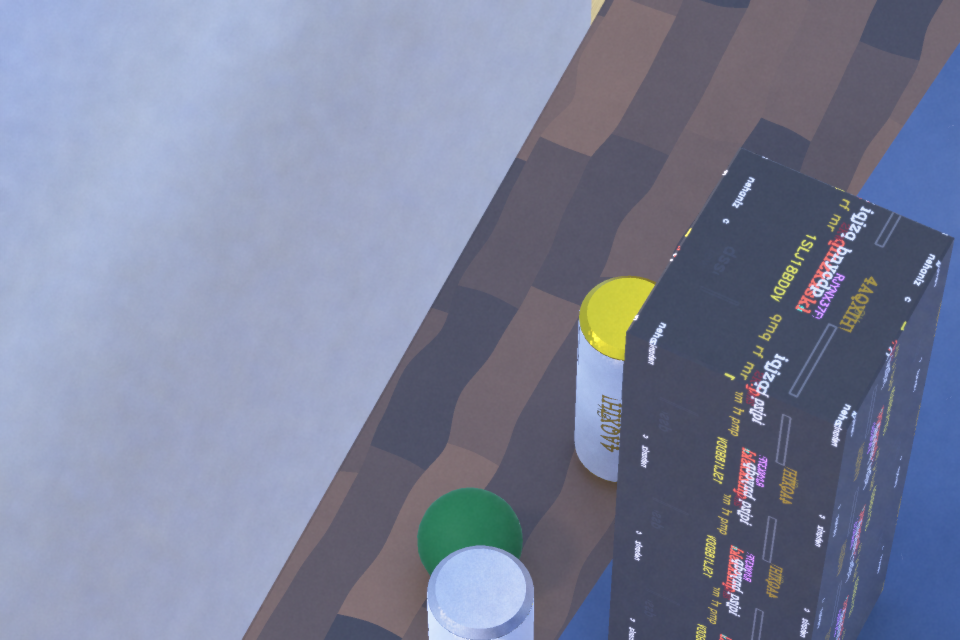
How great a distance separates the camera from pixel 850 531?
94.9cm

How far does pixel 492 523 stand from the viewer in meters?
1.731

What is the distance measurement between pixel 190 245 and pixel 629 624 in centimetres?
111.4

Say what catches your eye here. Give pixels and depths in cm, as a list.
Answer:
- box (772, 413): 87.9 cm

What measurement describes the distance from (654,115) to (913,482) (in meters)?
0.871

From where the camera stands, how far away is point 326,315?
8.001 ft

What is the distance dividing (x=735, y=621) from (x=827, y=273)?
0.449 feet

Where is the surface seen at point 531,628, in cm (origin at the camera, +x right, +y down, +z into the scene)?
(2.6, 15.4, 163.7)

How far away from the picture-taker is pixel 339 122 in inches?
90.46

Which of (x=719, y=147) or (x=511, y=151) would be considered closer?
(x=719, y=147)

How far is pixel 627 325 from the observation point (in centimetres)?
170.3

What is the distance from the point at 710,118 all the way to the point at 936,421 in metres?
0.851

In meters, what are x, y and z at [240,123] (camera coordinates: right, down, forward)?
(-0.154, -0.126, 2.103)

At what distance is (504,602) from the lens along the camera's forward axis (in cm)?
161.4

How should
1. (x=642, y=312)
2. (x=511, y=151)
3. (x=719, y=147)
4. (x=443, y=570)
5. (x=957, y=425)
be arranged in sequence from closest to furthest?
(x=642, y=312), (x=957, y=425), (x=443, y=570), (x=719, y=147), (x=511, y=151)

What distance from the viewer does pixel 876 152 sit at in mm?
1929

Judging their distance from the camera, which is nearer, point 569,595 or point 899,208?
point 899,208

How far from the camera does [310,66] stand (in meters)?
2.193
